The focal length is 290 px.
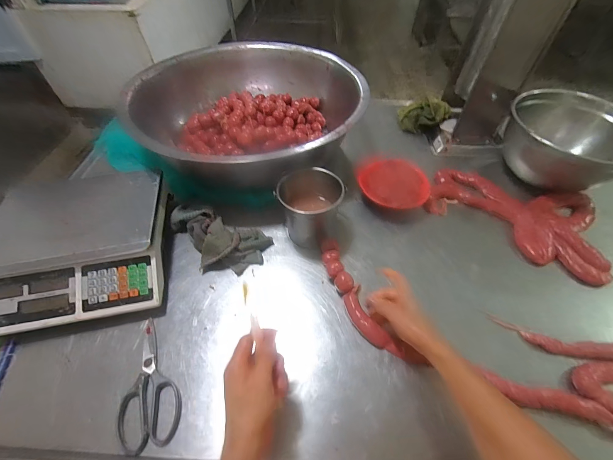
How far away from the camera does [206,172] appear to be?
728mm

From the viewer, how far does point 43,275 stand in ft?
1.70

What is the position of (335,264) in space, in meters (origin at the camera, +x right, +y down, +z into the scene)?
(0.059, 0.070, 0.584)

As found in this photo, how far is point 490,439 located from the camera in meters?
0.33

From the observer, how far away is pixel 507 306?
1.863 feet

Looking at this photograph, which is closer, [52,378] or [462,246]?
[52,378]

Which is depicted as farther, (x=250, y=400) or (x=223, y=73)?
(x=223, y=73)

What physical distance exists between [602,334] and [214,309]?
0.75 m

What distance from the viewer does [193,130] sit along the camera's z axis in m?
0.84

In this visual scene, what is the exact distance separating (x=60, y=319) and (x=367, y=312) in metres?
0.56

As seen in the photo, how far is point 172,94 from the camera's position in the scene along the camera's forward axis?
0.83 m

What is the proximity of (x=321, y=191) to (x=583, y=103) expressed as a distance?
0.70 meters

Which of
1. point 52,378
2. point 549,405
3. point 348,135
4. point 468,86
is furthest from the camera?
point 348,135

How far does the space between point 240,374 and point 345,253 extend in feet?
1.11

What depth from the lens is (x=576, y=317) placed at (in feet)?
1.86

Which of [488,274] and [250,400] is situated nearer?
[250,400]

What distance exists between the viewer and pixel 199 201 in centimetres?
75.0

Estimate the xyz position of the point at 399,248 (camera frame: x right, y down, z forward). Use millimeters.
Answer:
(210, 42, 642)

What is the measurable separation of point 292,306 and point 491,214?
0.54m

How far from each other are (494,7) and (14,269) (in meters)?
1.16

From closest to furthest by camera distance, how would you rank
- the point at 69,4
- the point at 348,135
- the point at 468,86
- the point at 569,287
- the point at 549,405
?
1. the point at 549,405
2. the point at 569,287
3. the point at 468,86
4. the point at 348,135
5. the point at 69,4

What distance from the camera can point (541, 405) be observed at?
1.441 ft

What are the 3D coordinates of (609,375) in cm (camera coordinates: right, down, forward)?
(49.2, 23.5, 46.3)
